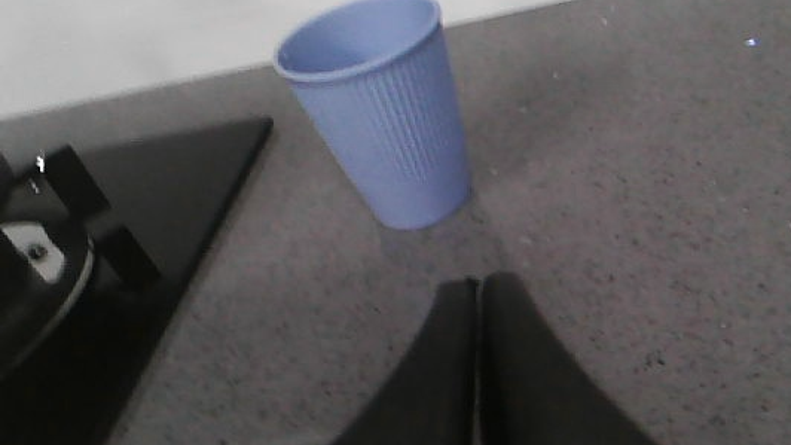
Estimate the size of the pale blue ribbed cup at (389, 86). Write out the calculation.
Real span ≈ 12.0 cm
Endpoints: (337, 7), (464, 198)
Span in the image = √((464 − 337)² + (198 − 7)²) = 229 px
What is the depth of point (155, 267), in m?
0.404
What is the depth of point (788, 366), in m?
0.267
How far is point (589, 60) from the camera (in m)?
0.481
